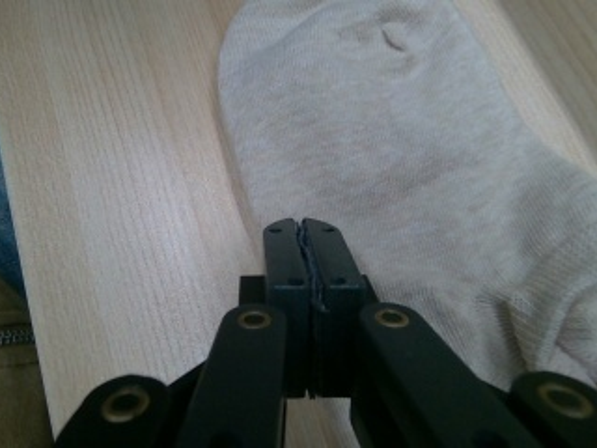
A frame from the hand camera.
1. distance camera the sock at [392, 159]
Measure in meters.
0.121m
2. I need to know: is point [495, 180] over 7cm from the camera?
Yes
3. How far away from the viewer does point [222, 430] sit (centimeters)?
4.3cm
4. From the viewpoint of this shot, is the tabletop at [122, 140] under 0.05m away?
No
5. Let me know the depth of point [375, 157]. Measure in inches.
4.8in
